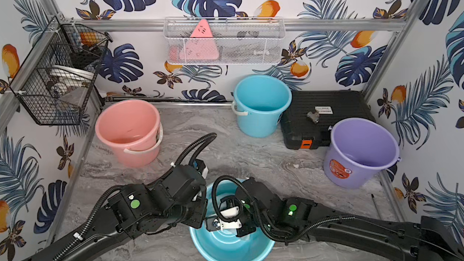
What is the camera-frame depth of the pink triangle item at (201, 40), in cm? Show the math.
Opposite edges: (201, 19), (201, 60)
Physical size ~ 13.3 cm
Size in pixels = 60 - 19 = 41 px
Focal length ~ 270 px
Distance = focal length * physical size / size in pixels = 270 * 13.3 / 41 = 87.6 cm
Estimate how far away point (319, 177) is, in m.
1.014
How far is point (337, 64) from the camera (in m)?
1.107
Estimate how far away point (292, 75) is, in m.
1.154
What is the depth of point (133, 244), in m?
0.861
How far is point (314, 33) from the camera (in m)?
0.985
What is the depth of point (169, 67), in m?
1.127
